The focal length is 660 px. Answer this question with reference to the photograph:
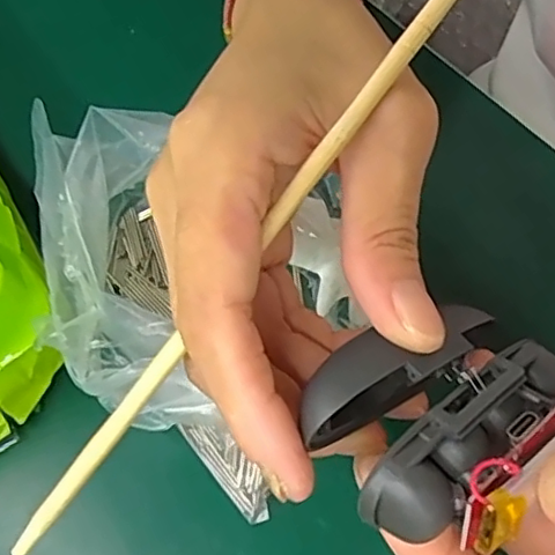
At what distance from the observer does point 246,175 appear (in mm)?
148

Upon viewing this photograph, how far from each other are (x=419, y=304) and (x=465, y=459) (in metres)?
0.04

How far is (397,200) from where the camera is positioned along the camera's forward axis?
0.16 meters

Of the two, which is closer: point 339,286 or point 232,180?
point 232,180

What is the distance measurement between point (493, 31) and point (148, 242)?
81.4cm

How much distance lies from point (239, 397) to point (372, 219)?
5.3cm

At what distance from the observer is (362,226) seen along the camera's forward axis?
16.0 centimetres

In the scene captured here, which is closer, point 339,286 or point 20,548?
point 20,548

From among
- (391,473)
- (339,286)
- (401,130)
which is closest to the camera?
(391,473)

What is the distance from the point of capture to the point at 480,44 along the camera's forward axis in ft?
3.02

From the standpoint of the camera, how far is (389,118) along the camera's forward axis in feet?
0.52

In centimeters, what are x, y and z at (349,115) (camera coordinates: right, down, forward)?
(1.7, -3.9, 15.7)

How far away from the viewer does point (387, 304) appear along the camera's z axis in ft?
0.50

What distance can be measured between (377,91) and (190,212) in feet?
0.18

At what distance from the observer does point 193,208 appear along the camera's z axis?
0.15 meters

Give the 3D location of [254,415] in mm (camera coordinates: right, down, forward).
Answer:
(-5, 29, 143)

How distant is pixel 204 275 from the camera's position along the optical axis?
143mm

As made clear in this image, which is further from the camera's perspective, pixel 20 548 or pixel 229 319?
pixel 20 548

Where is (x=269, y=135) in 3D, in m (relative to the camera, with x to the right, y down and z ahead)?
(-0.002, -0.033, 0.151)

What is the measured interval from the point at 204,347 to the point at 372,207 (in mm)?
54

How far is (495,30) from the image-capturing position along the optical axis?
2.984 feet

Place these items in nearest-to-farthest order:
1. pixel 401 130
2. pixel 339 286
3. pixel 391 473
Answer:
pixel 391 473, pixel 401 130, pixel 339 286
